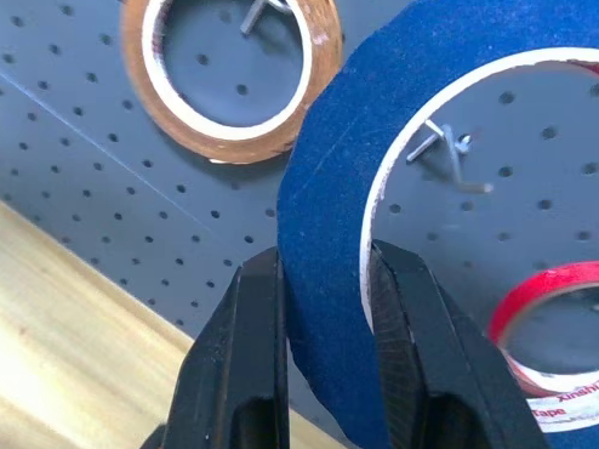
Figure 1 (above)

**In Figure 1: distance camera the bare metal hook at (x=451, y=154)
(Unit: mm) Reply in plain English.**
I'd say 213 millimeters.

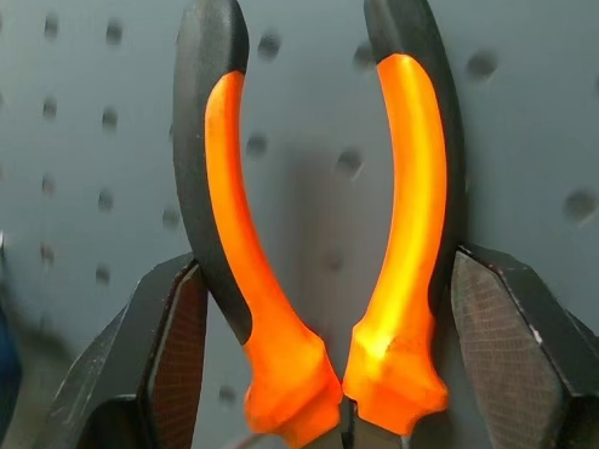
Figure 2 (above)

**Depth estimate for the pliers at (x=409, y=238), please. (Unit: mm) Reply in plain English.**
Somewhere near 91 millimeters.

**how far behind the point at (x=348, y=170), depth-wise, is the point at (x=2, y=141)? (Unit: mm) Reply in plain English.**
44 millimeters farther.

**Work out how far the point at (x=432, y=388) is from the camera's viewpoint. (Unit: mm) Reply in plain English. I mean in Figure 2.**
Its depth is about 92 millimeters.

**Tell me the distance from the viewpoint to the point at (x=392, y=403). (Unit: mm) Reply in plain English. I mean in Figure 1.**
About 75 millimeters from the camera.

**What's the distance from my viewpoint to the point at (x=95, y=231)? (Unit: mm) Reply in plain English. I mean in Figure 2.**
Looks like 146 millimeters.

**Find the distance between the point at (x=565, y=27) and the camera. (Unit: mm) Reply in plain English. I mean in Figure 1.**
It's 88 millimeters away.

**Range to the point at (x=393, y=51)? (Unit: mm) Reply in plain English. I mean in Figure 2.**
That's 89 millimeters.

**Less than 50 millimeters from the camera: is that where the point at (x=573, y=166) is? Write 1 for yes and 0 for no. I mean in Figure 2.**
0

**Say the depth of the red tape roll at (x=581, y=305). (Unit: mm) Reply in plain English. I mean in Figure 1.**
Looks like 237 millimeters.

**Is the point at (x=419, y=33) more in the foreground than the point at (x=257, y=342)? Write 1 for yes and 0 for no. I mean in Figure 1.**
0

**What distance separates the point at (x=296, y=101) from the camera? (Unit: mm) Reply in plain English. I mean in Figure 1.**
About 215 millimeters.

